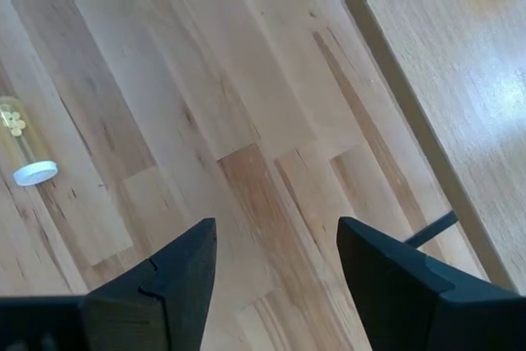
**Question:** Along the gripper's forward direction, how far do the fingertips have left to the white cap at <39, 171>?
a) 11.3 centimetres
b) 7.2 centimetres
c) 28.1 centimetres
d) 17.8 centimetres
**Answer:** a

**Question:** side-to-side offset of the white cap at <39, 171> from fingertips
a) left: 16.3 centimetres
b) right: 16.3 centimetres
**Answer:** a

